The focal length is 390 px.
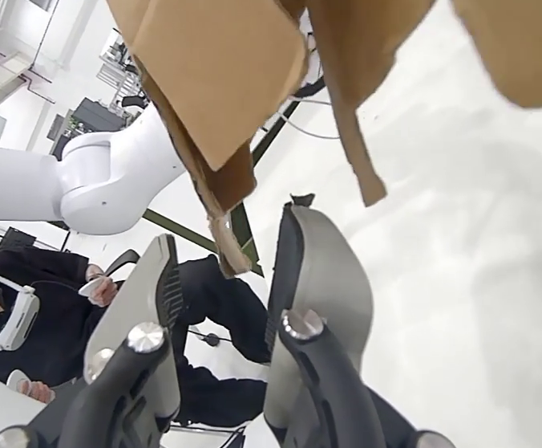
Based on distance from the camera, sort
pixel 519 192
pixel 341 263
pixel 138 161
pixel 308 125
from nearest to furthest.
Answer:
pixel 341 263, pixel 519 192, pixel 138 161, pixel 308 125

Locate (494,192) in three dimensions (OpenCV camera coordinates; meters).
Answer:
(0.178, -0.025, 0.322)

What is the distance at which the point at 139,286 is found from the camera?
0.327ft

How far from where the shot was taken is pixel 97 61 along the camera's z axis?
5653mm

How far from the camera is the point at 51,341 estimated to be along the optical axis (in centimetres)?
93.7

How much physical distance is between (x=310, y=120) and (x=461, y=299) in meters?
0.41

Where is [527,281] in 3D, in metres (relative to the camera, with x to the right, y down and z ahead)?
(0.175, 0.040, 0.272)

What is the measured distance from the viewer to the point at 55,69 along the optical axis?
5678 millimetres

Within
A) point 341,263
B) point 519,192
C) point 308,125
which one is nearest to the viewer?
point 341,263

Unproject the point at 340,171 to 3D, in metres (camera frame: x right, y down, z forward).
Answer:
(0.085, -0.067, 0.516)

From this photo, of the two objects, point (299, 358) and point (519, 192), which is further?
point (519, 192)

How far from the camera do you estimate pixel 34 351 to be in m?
0.91

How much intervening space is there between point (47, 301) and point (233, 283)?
495 mm

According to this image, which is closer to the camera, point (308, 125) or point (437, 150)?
point (437, 150)

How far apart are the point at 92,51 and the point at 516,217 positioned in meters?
6.68

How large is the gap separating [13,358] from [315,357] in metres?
1.07

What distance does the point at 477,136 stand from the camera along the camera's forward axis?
0.36 meters

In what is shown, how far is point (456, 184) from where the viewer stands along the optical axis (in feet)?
1.17

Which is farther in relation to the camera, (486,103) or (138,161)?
(138,161)

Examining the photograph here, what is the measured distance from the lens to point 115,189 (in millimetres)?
443

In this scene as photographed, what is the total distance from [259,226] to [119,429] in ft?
1.87

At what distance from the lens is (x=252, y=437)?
76.1 cm

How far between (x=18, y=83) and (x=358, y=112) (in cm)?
672.7
